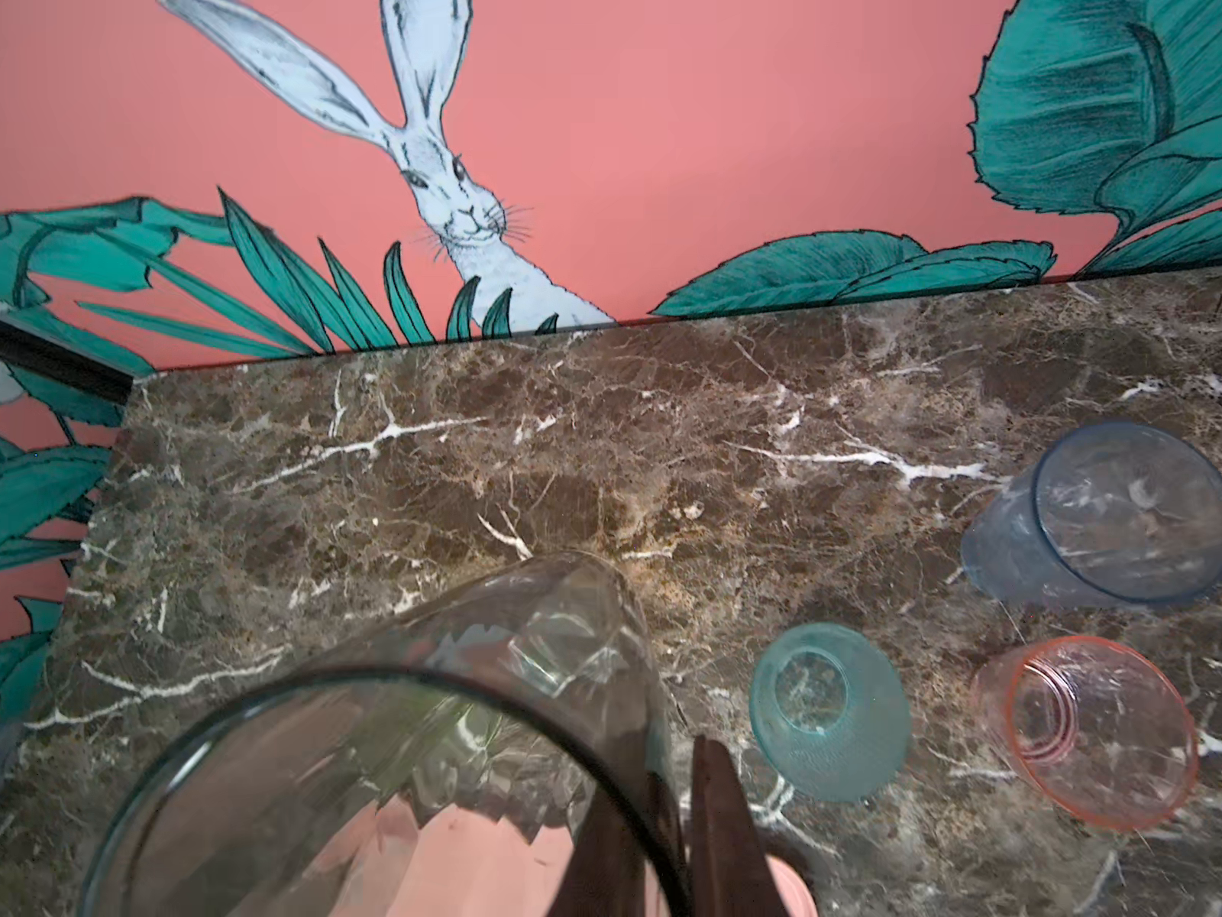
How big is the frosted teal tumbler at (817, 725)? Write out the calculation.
Actual size ≈ 7.8 cm
Opposite edges: (775, 768), (886, 657)
Size in pixels = √((886 - 775)² + (768 - 657)²) = 157 px
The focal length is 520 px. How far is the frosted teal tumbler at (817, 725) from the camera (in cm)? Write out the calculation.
Depth = focal length · actual size / size in pixels = 520 · 7.8 / 157 = 25.8 cm
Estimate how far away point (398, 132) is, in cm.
33.5
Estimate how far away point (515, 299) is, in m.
0.481
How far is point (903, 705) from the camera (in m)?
0.261
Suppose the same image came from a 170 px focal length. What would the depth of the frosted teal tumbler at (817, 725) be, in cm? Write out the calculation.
Depth = focal length · actual size / size in pixels = 170 · 7.8 / 157 = 8.4 cm
